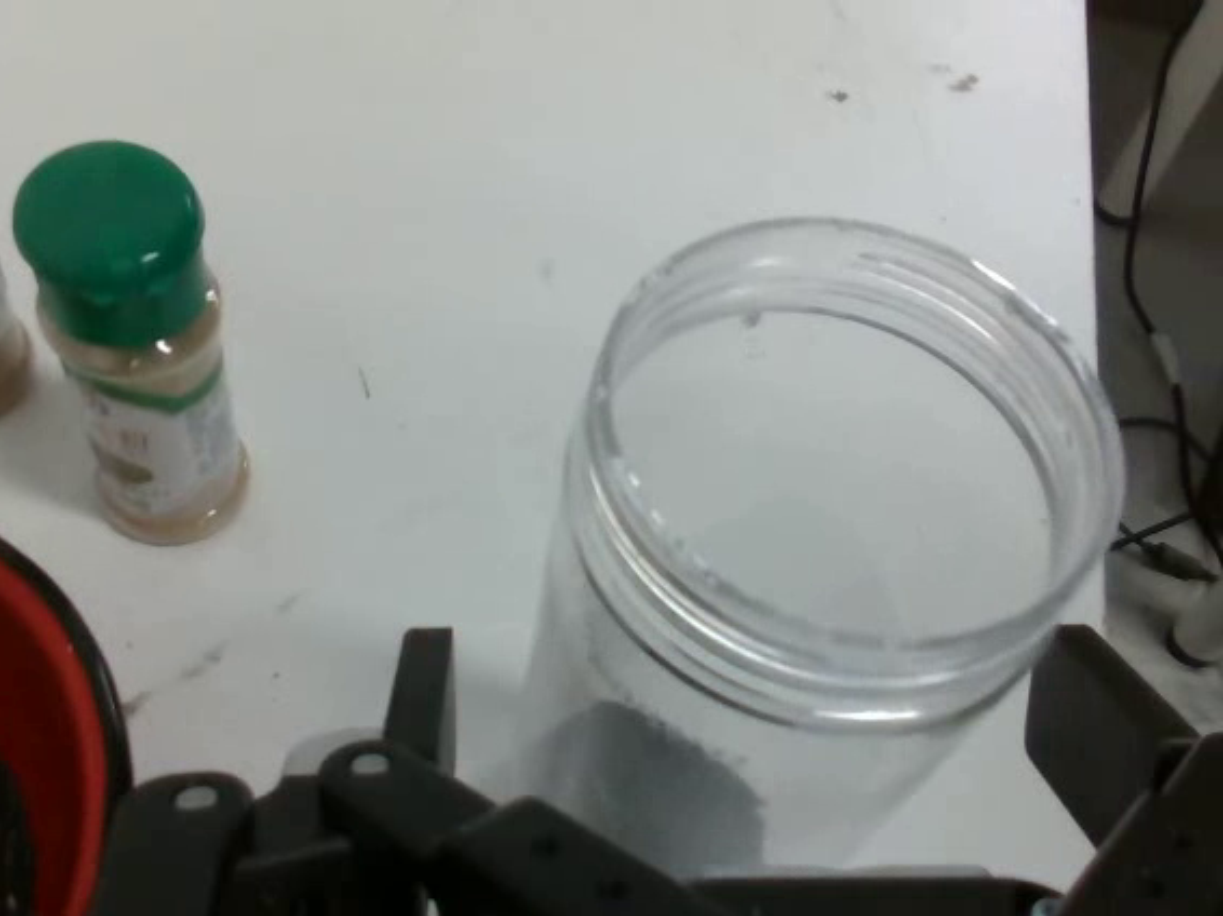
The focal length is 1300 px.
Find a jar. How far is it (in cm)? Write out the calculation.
Location: (106, 214)
Edge pixels: (64, 364), (219, 318)
Size in pixels = √((219 - 64)² + (364 - 318)²) = 162 px
Real size ≈ 3.3 cm
Distance from the camera = focal length · real size / size in pixels = 1300 · 3.3 / 162 = 26.5 cm
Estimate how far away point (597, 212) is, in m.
0.41
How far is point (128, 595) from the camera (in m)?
0.33
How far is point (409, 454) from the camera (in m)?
0.36
